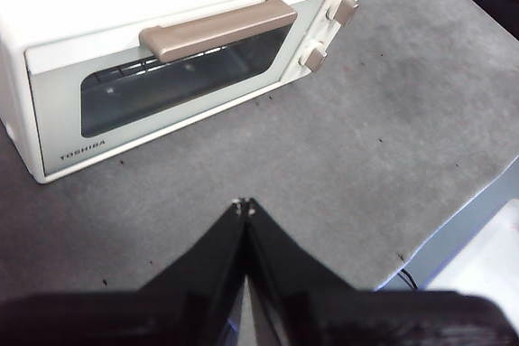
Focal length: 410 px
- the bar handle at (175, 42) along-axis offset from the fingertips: 17.8 centimeters
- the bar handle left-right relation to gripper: Left
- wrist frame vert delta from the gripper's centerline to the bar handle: Up 2.8 centimeters
